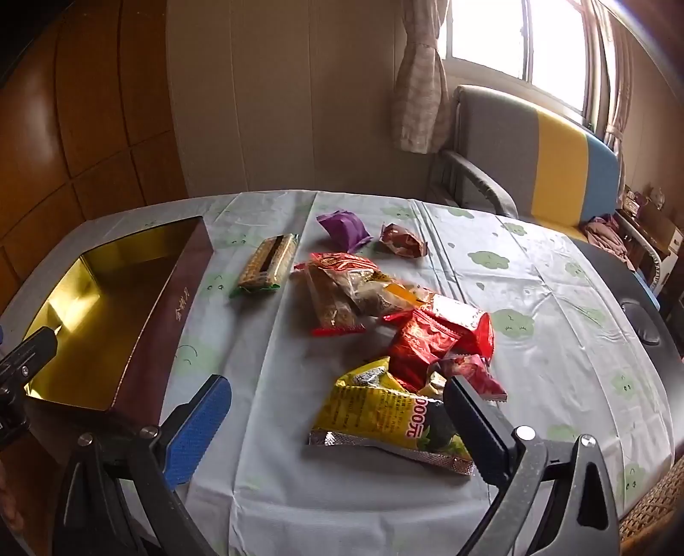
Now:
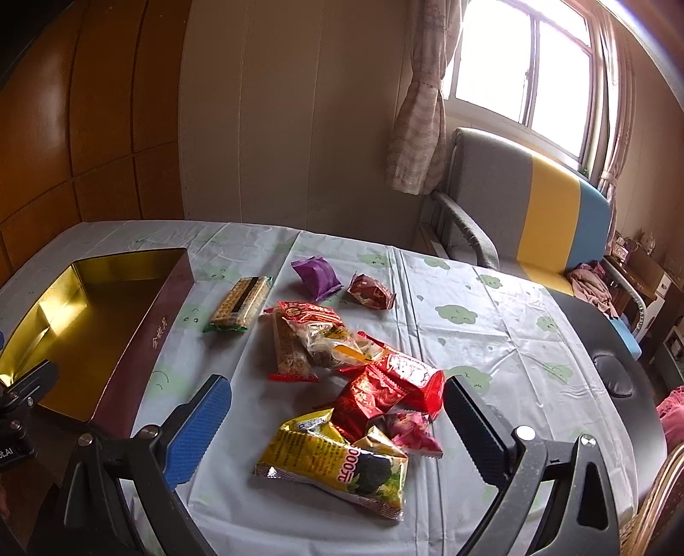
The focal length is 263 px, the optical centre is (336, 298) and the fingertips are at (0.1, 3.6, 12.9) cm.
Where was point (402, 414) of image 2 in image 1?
[459, 358]
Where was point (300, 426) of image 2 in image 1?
[358, 379]
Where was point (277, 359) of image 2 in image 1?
[317, 314]
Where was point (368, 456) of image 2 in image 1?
[436, 405]
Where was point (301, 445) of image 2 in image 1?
[363, 401]
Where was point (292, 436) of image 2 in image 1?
[350, 392]
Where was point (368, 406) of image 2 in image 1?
[424, 352]
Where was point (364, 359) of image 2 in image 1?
[415, 300]
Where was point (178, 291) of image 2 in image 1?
[197, 263]
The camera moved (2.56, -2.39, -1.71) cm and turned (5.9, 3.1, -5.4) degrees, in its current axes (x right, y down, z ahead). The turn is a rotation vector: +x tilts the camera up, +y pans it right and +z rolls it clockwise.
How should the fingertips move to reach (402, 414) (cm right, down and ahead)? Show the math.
Same point in image 1: (459, 358)
Lens distortion: too large to triangulate
Depth ≈ 20.8 cm
Right of the camera ≈ 5.8 cm
Down from the camera ≈ 10.1 cm
Offset = (right, down, depth) - fingertips = (5.8, 10.1, 20.8) - (0.1, 3.6, 12.9) = (5.7, 6.5, 7.9) cm
Between the fingers? no
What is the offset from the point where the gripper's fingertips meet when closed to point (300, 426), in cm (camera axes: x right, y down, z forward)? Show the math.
Same point in image 1: (358, 379)
Lens distortion: too large to triangulate
Depth ≈ 17.3 cm
Right of the camera ≈ -2.6 cm
Down from the camera ≈ 9.2 cm
Offset = (right, down, depth) - fingertips = (-2.6, 9.2, 17.3) - (0.1, 3.6, 12.9) = (-2.7, 5.6, 4.4) cm
Between the fingers? no
